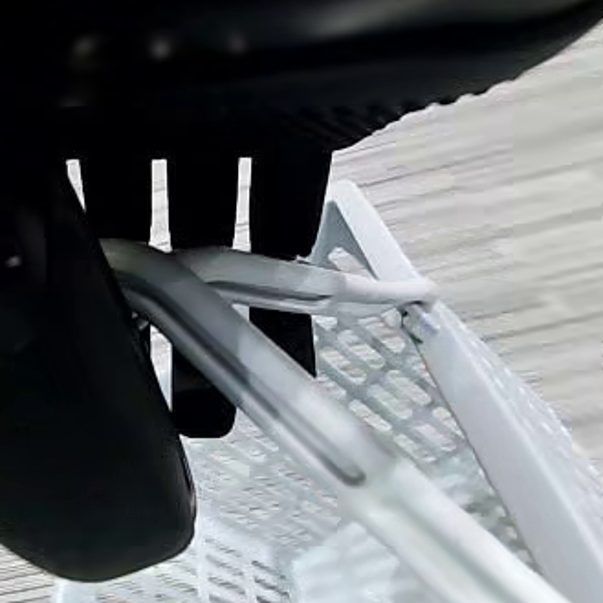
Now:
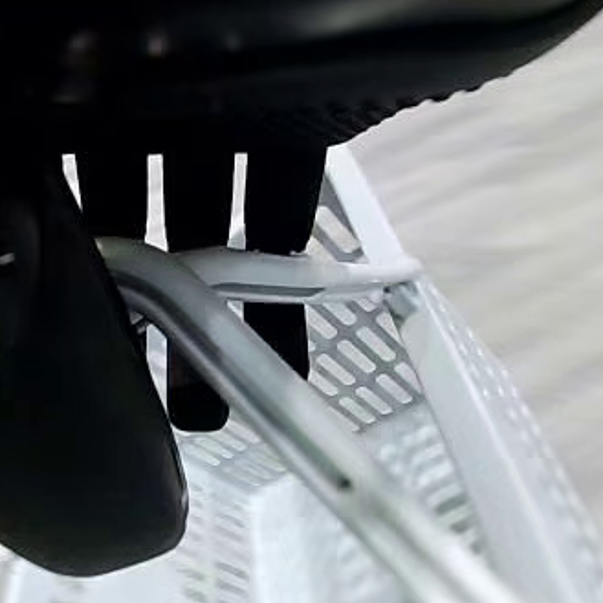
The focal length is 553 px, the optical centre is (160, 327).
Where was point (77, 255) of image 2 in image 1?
on the gripper
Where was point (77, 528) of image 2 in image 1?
on the gripper
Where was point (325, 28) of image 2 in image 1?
on the gripper
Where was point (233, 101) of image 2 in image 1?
on the gripper
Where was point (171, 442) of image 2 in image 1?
on the gripper
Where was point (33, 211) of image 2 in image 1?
on the gripper
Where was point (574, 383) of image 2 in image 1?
out of view
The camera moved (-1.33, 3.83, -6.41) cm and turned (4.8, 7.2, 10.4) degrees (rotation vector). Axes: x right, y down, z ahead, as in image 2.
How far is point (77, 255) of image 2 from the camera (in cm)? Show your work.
Match in image 1: it moves with the camera, so can't triangulate
Depth by eye ≈ 6.5 cm
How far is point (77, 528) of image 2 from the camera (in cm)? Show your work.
Match in image 1: it moves with the camera, so can't triangulate
Depth by eye ≈ 8.4 cm
